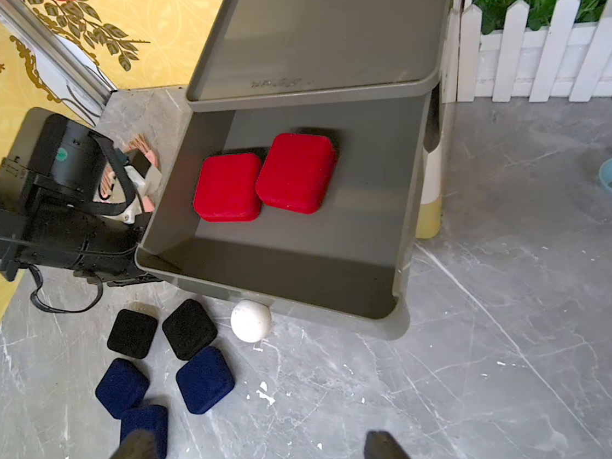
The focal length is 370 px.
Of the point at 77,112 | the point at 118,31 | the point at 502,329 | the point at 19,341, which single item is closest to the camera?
the point at 502,329

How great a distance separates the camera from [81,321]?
0.518m

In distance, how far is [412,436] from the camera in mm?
355

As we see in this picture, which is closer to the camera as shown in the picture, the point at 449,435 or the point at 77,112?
the point at 449,435

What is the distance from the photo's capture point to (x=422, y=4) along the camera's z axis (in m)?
0.281

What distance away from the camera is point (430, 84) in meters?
0.246

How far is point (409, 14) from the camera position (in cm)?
28.1

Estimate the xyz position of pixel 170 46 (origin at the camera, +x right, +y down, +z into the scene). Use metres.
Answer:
(-0.241, -0.302, 0.631)

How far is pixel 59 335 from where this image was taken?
0.521 meters

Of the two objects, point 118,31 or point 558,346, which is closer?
point 558,346

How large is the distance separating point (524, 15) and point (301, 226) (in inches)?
11.07

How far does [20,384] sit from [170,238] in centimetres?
43.4

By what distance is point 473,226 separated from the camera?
42.1 cm

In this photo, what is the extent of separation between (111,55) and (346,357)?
669 mm

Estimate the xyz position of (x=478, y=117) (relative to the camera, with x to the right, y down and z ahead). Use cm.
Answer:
(19.7, -12.2, 47.3)

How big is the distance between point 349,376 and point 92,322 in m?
0.386

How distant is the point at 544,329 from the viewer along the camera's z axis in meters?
0.365

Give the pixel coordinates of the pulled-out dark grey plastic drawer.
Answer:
(284, 279)
